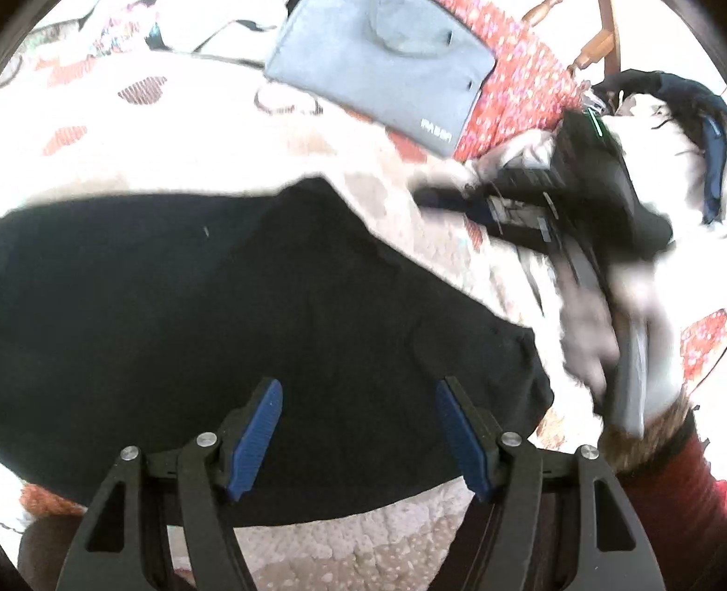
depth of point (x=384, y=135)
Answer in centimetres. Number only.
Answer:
41.1
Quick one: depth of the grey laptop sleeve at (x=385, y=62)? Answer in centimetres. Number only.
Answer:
35.9
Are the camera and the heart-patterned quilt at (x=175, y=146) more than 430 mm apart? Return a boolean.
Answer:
False
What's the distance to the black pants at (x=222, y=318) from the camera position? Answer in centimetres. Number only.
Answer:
15.2
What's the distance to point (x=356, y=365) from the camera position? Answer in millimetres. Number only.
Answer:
189
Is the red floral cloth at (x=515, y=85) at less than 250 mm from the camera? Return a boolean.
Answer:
False
